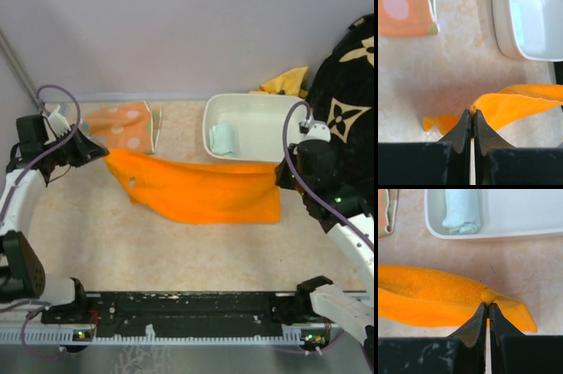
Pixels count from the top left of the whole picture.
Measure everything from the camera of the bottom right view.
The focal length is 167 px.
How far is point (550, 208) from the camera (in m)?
0.370
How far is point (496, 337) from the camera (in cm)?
7.6
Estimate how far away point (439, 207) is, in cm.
38.6
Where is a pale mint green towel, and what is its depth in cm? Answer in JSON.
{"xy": [462, 210], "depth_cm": 36.1}
